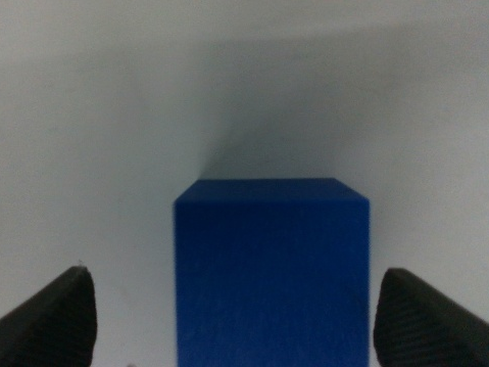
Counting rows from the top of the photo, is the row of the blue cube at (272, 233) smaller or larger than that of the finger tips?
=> Smaller
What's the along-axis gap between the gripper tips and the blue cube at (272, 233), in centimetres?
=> 0.8cm
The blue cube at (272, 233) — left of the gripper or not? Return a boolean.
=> False
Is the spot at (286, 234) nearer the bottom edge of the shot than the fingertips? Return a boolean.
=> False
